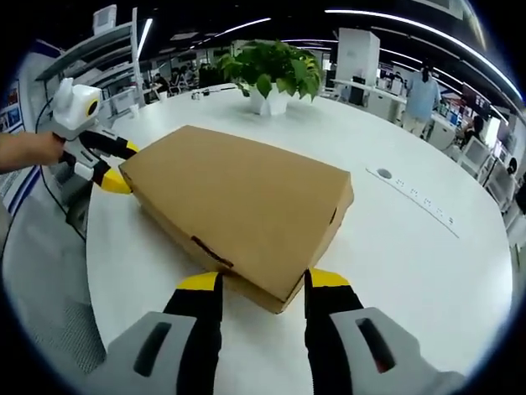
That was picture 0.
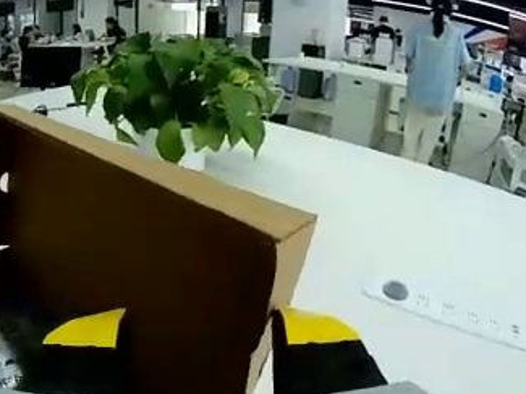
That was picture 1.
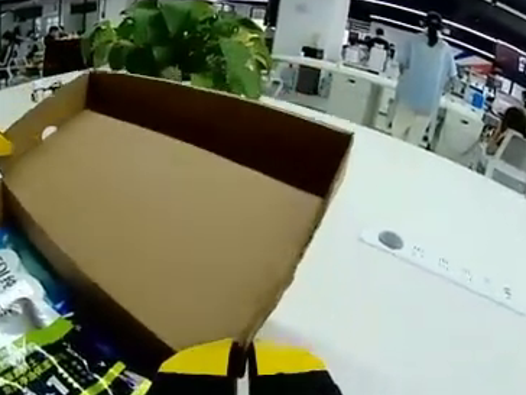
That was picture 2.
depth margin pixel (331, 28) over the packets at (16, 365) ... 459 cm
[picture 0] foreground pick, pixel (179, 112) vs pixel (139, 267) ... pixel (139, 267)
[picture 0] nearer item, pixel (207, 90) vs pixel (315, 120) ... pixel (315, 120)
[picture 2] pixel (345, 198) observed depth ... 48 cm
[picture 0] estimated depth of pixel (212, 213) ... 14 cm
